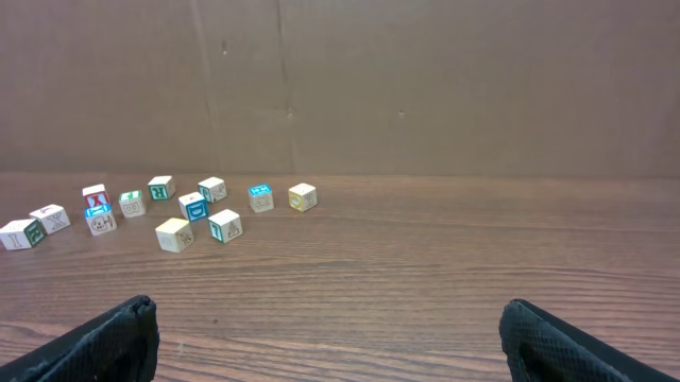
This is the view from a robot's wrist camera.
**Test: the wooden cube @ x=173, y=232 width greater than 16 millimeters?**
yes

